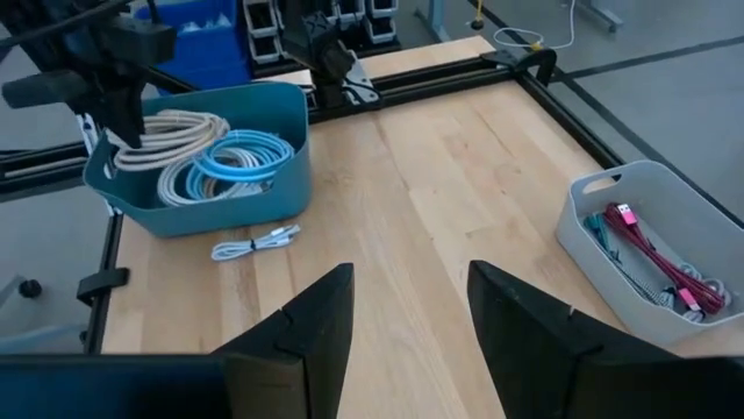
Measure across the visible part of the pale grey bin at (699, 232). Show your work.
Real size ≈ 15.8 cm
Edges: (600, 292), (711, 206)
Apparent size = sqrt((711 - 600)^2 + (292 - 206)^2) = 140 px
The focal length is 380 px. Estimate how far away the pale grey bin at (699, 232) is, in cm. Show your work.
Distance from the camera = focal length * real size / apparent size = 380 * 15.8 / 140 = 42.9 cm
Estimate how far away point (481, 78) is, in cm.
72.9
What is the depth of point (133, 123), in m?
0.419
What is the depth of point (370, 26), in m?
2.184
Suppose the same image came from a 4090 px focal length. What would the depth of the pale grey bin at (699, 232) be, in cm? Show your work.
Distance from the camera = focal length * real size / apparent size = 4090 * 15.8 / 140 = 461.6 cm
